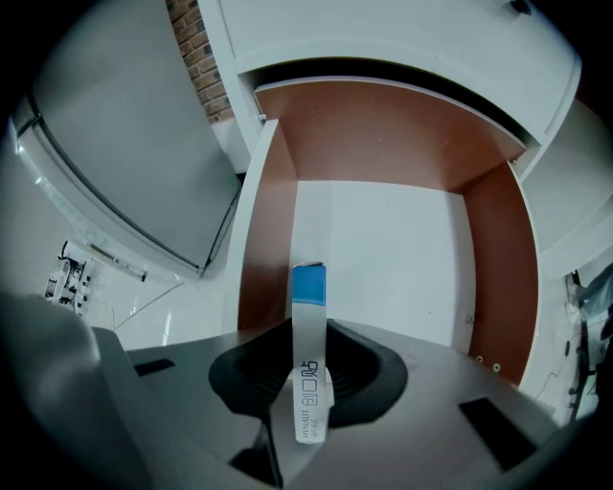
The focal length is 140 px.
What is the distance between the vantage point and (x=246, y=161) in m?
0.64

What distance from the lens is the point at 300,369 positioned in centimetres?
8.7

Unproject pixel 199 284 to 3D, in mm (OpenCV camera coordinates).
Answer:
(-458, 155, 494)

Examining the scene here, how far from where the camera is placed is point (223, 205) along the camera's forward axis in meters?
0.59

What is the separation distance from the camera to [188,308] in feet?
1.48

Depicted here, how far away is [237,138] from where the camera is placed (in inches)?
21.25

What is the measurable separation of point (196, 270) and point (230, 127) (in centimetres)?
64.2

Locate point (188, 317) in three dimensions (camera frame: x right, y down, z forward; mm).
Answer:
(-491, 281, 436)

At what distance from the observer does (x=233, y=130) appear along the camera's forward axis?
511 millimetres

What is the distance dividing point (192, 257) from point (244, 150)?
54.6cm

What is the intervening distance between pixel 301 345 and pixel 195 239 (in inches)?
21.65

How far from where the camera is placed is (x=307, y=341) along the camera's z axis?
0.09 m

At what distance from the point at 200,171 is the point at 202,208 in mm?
141

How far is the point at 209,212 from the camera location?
0.50 metres

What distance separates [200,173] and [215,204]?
144 millimetres

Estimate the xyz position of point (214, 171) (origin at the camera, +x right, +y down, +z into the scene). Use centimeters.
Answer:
(-41.1, -31.9, 50.0)

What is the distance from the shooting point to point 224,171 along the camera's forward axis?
569 mm
